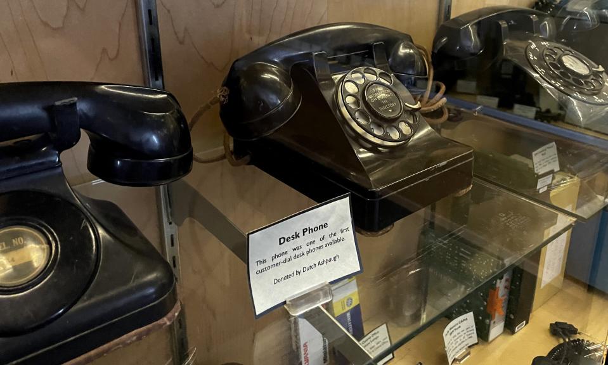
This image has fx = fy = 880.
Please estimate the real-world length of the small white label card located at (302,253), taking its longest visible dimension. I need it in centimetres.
Maybe 9.9 cm.
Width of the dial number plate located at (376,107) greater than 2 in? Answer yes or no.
Yes
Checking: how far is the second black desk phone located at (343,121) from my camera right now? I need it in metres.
Roughly 0.782 m from the viewpoint.
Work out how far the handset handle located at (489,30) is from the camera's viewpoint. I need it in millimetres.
997 mm from the camera.
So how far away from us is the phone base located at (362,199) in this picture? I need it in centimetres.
It's roughly 74.0 cm from the lens.
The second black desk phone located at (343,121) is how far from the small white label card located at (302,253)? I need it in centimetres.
The distance is about 13.3 cm.
